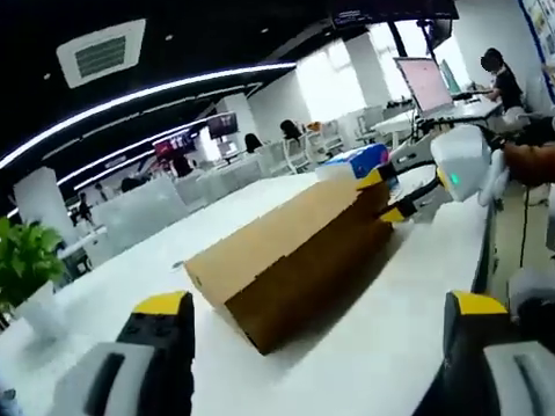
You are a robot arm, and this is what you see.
Input: Answer this for the image: the spot at (140, 65) closer to the camera than the spot at (250, 240)? True or false?
Output: False
Input: From the camera, how far is the spot at (243, 318)?
Output: 23.1 cm
Input: How far is the spot at (140, 65) from the spot at (153, 82)?
Output: 76.8 cm
Input: Compare the depth of the spot at (153, 82) and the spot at (385, 284); which is closer to the camera?
Output: The spot at (385, 284)
Input: Straight-line distance, the spot at (385, 284) to the spot at (243, 318)?
Output: 17.6 cm
Input: What is the depth value of the spot at (159, 92)?
Output: 403.5 cm
Input: The spot at (460, 306) is how far from the camera?
Output: 7.7 cm
